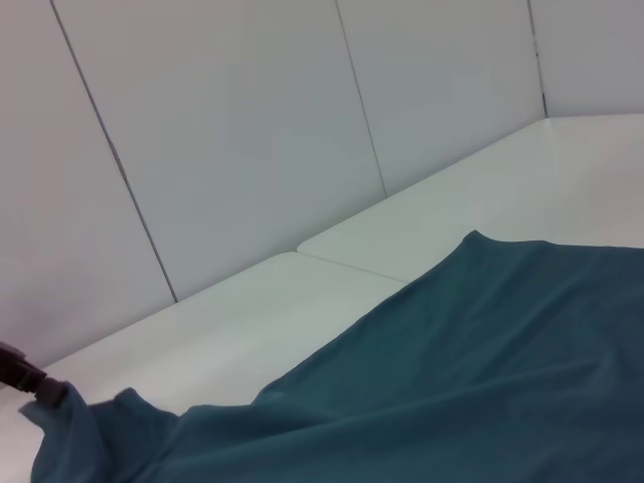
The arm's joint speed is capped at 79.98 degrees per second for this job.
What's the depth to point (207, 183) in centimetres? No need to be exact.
84

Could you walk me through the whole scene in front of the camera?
A dark teal piece of fabric is spread over a white surface, with some folds and a bunched-up part at the lower left. A dark gripper tip reaches in from the left edge by the cloth. Plain pale panels with thin dark seams stand behind the surface.

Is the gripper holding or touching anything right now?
The edge of a piece of fabric

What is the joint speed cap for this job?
79.98 degrees per second

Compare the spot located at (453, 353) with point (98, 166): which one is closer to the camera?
spot located at (453, 353)

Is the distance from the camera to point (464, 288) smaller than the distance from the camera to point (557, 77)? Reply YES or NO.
YES.

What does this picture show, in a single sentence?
A dark gripper tip at the left edge meets a dark teal cloth lying on a white surface in front of pale panelled walls.

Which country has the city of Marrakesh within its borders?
Marrakesh is in Morocco.

